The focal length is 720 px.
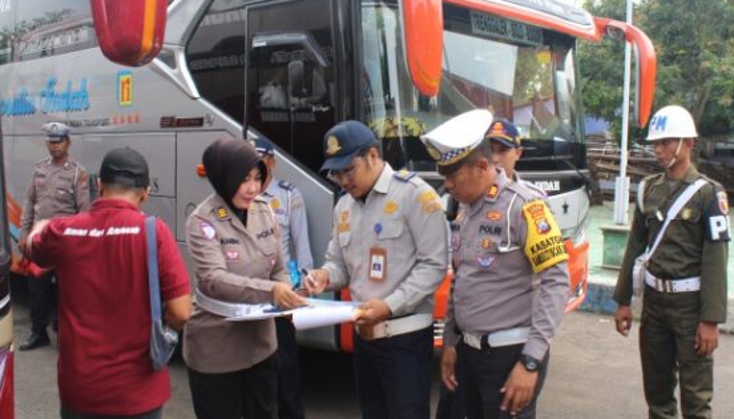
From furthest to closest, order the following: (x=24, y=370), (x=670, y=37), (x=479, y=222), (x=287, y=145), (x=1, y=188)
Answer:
(x=670, y=37), (x=24, y=370), (x=287, y=145), (x=479, y=222), (x=1, y=188)

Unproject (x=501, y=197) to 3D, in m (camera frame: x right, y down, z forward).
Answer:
(0.50, -0.04, 2.69)

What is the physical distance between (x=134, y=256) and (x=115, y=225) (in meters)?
0.12

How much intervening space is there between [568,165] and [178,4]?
302 centimetres

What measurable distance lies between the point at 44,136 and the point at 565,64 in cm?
455

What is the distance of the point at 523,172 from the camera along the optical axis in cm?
495

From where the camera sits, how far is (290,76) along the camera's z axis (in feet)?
14.6

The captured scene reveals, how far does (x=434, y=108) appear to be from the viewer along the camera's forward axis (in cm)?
443

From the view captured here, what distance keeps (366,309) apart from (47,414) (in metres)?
2.90

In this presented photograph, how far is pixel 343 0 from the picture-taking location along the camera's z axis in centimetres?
422

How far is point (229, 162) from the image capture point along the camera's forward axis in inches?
109

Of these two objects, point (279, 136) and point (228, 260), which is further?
point (279, 136)

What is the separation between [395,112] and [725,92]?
11888 millimetres

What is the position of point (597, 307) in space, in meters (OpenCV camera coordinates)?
(2.35, 1.00, 7.28)

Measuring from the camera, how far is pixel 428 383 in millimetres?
2929

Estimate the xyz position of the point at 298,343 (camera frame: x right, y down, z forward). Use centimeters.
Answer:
(-43, 85, 461)

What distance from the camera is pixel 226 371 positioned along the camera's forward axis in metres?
2.89

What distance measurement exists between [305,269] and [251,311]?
5.08 ft

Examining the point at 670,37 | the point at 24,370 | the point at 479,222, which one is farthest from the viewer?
the point at 670,37

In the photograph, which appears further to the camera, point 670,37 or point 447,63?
point 670,37

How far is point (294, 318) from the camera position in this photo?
2.75 m

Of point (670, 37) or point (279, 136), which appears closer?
point (279, 136)

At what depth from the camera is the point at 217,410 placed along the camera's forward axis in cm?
292
